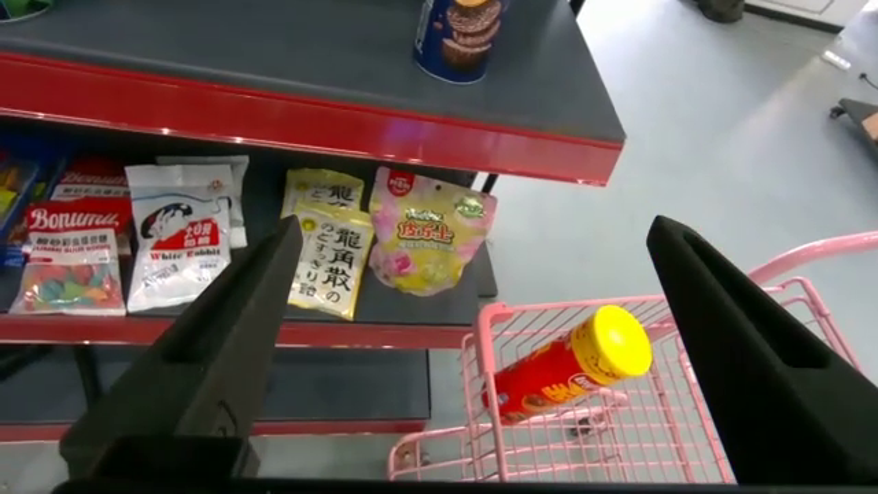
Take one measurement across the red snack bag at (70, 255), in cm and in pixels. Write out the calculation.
Real size ~ 16.0 cm
Edge pixels: (69, 313), (71, 202)
Size in pixels = sqrt((71 - 69)**2 + (313 - 202)**2) = 111 px
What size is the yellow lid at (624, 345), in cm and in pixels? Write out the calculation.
Real size ~ 6.7 cm
Edge pixels: (607, 306), (637, 375)
Size in pixels = sqrt((637 - 607)**2 + (375 - 306)**2) = 75 px
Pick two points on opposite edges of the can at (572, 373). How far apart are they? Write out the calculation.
Real size ~ 6.1 cm
Edge pixels: (559, 338), (581, 395)
Size in pixels = sqrt((581 - 559)**2 + (395 - 338)**2) = 61 px
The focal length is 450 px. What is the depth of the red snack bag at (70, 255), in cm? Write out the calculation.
Depth = focal length * real size / size in pixels = 450 * 16.0 / 111 = 64.9 cm
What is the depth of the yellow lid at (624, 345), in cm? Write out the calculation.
Depth = focal length * real size / size in pixels = 450 * 6.7 / 75 = 40.2 cm
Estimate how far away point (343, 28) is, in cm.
39.2
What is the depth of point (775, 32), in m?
2.986
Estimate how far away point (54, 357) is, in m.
0.905
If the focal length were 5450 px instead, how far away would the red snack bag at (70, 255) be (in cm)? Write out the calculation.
Depth = focal length * real size / size in pixels = 5450 * 16.0 / 111 = 785.6 cm
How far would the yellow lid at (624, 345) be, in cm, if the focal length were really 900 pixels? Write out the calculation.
Depth = focal length * real size / size in pixels = 900 * 6.7 / 75 = 80.4 cm
